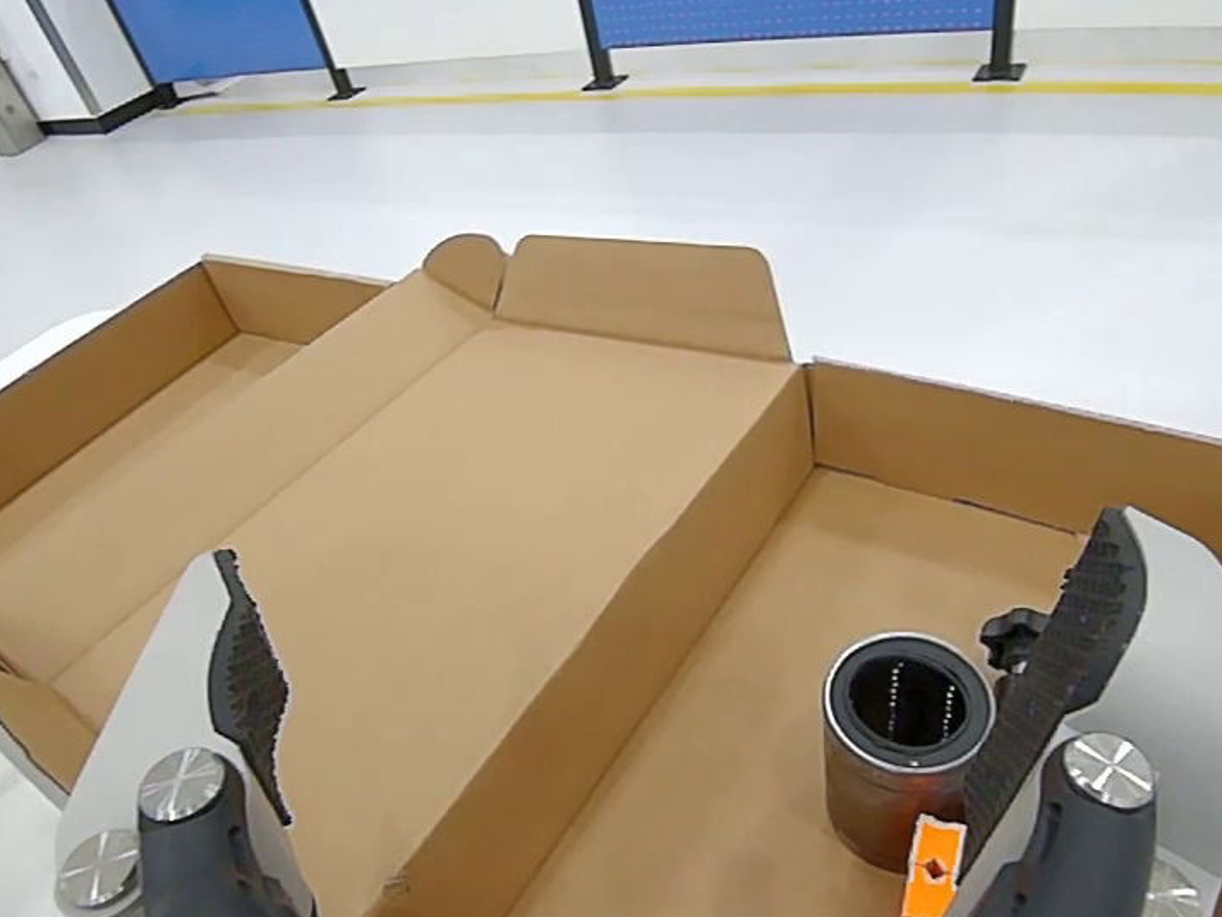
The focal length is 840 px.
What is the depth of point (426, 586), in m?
0.34
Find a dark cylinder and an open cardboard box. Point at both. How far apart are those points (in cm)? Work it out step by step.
Dark cylinder: pixel (900, 751), depth ≈ 24.3 cm
Open cardboard box: pixel (1052, 461), depth ≈ 35.7 cm
Offset in the image plane ≈ 13.9 cm
Depth offset = 35.7 − 24.3 = 11.4 cm
Distance = √(offset in the image plane² + depth offset²) = √(13.9² + 11.4²) = 18.0 cm
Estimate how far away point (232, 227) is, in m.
2.75
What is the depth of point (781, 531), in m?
0.41
